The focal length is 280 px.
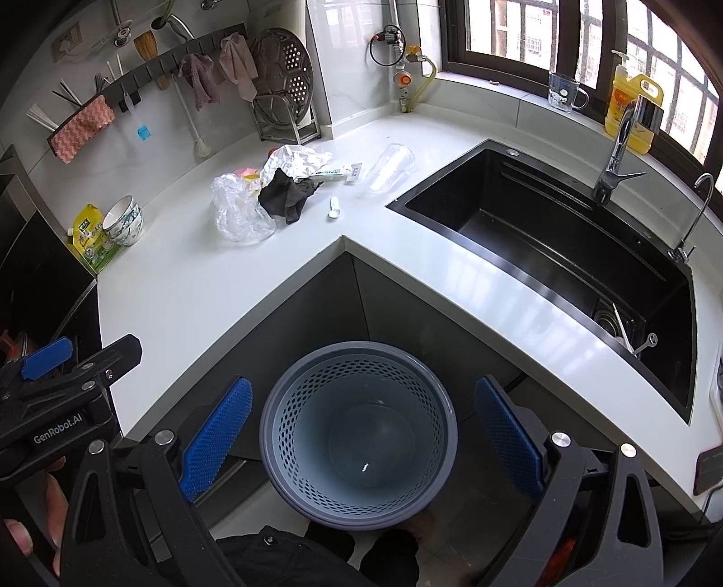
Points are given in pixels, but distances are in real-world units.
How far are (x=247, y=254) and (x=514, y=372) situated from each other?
470 millimetres

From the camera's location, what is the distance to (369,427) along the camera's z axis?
575mm

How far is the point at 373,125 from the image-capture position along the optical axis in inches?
27.45

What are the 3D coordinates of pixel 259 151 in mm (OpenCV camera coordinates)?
(-311, -473, 699)

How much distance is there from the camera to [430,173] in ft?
1.684

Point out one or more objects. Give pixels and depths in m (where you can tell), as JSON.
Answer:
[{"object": "black sink", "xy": [564, 244], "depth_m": 0.574}, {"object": "yellow bottle", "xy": [618, 99]}, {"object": "grey perforated bin", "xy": [359, 433], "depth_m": 0.573}, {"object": "faucet", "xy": [619, 149]}, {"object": "black rag", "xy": [284, 193], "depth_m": 0.471}]

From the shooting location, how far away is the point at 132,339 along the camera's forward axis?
0.387ft

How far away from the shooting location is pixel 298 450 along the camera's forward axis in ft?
1.383

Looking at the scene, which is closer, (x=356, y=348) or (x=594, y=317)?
(x=356, y=348)

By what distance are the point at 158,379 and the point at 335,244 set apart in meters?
0.352

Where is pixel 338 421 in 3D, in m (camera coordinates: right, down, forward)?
(-0.054, 0.249, 0.571)

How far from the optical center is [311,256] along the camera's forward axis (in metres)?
0.413

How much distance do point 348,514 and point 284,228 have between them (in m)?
0.464

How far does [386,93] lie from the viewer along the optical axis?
684 millimetres

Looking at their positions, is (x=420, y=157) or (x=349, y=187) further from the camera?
(x=420, y=157)

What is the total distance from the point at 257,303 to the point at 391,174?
339 millimetres

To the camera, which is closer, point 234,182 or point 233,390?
point 233,390

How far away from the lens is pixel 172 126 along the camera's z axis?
0.509m
